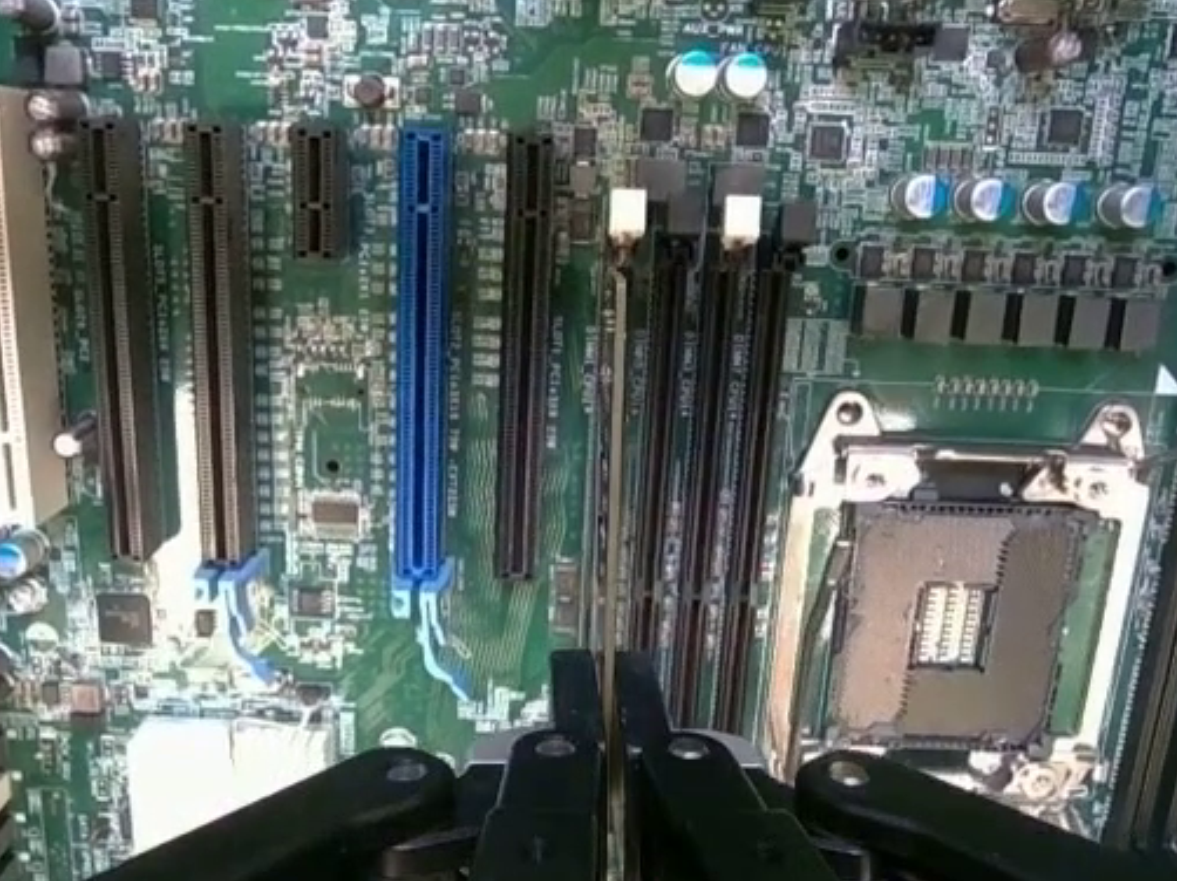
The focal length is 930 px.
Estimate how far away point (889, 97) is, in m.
0.177
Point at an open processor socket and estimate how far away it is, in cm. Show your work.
Location: (955, 619)
Opposite edges: (784, 569), (1125, 620)
Apparent size = √((1125 - 784)² + (620 - 569)²) = 345 px
Actual size ≈ 7.7 cm
Depth = focal length × actual size / apparent size = 930 × 7.7 / 345 = 20.8 cm
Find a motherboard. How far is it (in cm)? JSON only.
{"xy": [345, 455], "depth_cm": 19.6}
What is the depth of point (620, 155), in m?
0.181
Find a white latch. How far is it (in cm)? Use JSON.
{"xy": [629, 214], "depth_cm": 16.5}
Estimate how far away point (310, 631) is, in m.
0.206
